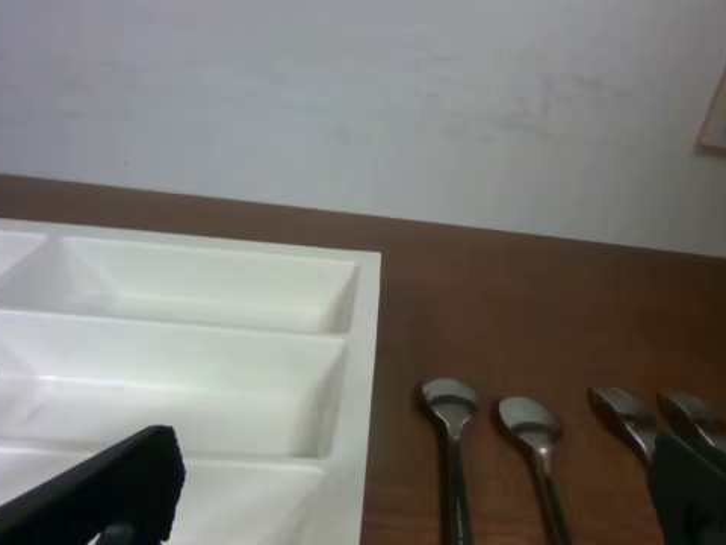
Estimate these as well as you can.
the tray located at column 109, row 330 forward distance from tips along the gripper's pointing direction: 19.6 cm
